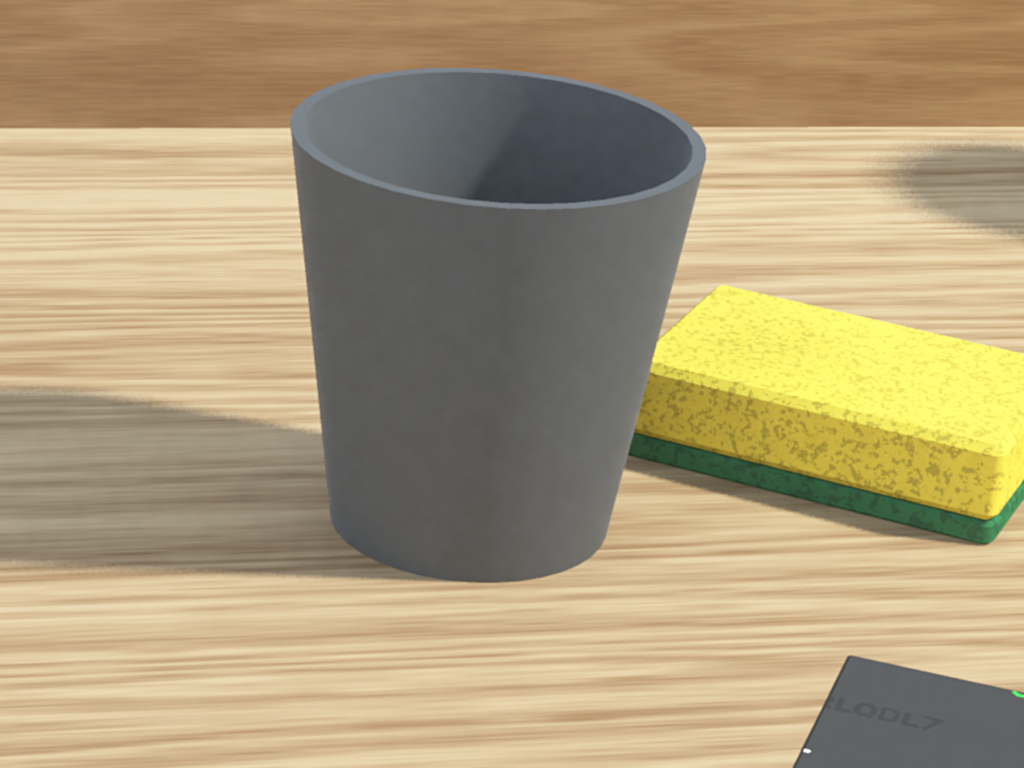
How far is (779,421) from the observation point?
2.486 feet

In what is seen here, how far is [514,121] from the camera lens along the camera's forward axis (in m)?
0.74

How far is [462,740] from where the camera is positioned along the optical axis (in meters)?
0.65

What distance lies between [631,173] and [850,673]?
17.3 cm

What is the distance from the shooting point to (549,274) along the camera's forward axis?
2.202 feet

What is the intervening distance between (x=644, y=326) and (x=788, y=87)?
617 mm

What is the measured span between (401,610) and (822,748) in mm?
149

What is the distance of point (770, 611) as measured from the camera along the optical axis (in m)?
0.71

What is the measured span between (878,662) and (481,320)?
0.12 m

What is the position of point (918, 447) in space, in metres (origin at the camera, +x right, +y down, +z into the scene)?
(0.094, 0.015, 0.745)

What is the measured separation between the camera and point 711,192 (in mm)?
954

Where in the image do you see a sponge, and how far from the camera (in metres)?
(839, 412), 0.752 metres

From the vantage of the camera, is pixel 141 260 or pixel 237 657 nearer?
pixel 237 657

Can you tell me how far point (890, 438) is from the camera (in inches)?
29.42

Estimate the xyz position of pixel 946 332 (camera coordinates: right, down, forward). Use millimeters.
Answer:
(117, -14, 867)

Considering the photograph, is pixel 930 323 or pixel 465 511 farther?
pixel 930 323

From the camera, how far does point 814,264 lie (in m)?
0.91

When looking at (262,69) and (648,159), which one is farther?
(262,69)
